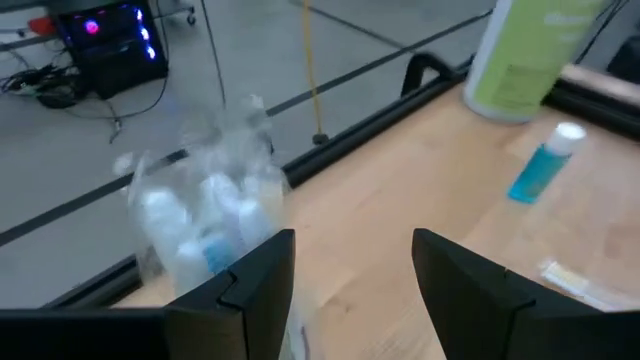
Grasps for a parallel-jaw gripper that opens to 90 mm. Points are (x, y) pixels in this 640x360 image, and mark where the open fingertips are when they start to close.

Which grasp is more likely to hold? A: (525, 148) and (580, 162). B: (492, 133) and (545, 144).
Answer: A

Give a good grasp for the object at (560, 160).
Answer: [[520, 150], [585, 160]]

